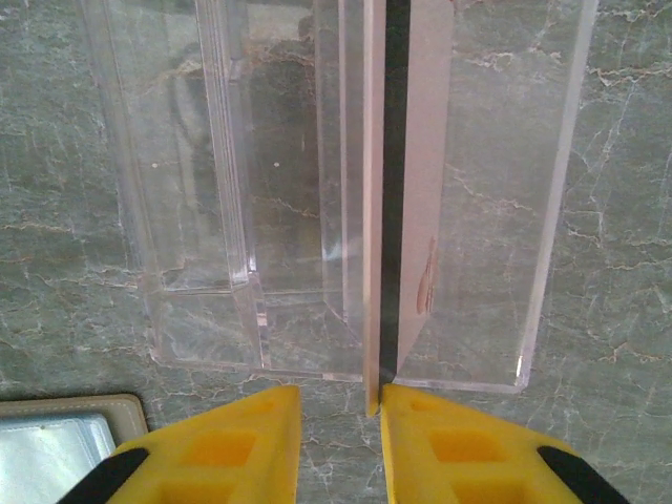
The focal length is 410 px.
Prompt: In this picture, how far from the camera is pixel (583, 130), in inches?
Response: About 5.6 inches from the camera.

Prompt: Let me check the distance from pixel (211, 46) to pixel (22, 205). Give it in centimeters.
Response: Somewhere around 8.8 centimeters.

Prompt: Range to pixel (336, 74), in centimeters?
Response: 13.2 centimeters or so.

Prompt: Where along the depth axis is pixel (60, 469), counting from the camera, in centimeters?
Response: Roughly 17.6 centimeters.

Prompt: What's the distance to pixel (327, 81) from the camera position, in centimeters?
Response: Somewhere near 13.3 centimeters.

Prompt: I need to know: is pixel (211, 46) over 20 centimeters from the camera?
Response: no

